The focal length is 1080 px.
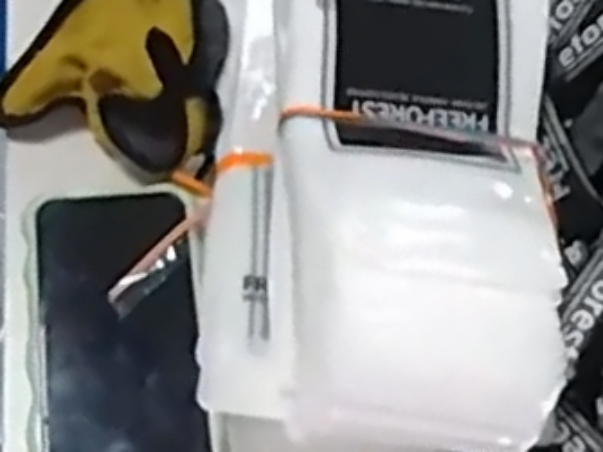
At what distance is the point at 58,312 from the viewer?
480mm

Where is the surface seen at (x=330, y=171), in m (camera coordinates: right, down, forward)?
(0.012, -0.021, 0.430)

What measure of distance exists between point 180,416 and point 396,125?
0.519 feet

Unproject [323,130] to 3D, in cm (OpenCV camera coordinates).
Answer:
(0.9, -4.0, 44.9)

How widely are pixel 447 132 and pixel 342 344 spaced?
0.129 meters

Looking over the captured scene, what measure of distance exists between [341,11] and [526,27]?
0.089m

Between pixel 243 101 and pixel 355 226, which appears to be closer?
pixel 355 226

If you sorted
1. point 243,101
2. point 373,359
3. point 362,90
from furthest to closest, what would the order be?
point 243,101 > point 362,90 > point 373,359

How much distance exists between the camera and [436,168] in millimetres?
443

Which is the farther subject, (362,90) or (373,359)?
(362,90)

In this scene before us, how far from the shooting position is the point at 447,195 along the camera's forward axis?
431 millimetres

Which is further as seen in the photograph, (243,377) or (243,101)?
(243,101)

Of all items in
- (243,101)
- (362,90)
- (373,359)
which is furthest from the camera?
(243,101)

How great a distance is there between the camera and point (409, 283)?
0.394m

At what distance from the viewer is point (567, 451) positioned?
0.456 m

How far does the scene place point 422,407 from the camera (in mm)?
395

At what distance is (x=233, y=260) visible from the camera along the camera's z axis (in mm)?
457

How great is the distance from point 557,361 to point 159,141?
8.72 inches

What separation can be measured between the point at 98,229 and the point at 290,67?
0.391ft

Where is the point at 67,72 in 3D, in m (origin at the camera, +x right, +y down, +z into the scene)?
(-0.114, -0.075, 0.533)

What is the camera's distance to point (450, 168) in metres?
0.444

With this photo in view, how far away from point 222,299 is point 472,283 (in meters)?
0.107

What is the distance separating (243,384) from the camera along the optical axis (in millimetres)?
424
